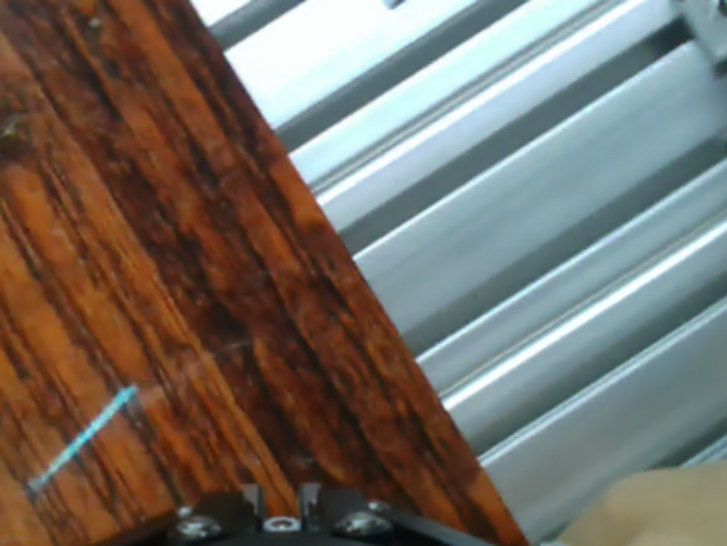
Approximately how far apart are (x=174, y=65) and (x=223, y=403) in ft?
0.369

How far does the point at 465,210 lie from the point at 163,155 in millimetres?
102

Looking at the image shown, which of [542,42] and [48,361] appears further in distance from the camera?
[542,42]

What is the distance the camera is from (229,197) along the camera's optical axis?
10.97 inches

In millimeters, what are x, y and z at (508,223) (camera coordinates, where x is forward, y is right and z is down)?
(292, 49, -17)

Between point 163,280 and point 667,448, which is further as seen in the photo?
point 667,448

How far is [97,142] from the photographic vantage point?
0.273m

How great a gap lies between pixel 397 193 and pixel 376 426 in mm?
78

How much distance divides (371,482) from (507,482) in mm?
45

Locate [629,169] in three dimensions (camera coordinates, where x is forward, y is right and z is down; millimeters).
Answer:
(298, 90, -35)

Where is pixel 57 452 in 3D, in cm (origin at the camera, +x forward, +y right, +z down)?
(26.9, -9.9, 5.8)

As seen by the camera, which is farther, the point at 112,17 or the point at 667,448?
the point at 667,448

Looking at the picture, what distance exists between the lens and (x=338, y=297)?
11.13 inches

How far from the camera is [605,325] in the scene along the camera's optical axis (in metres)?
0.295

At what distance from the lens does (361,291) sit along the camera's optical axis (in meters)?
0.284

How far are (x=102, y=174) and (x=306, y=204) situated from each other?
0.068 meters

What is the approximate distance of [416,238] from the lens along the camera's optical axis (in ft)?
0.944

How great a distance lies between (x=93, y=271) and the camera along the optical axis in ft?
0.893

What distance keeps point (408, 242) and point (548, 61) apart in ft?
0.256

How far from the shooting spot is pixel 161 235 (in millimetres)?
275

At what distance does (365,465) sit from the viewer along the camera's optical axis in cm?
28.2
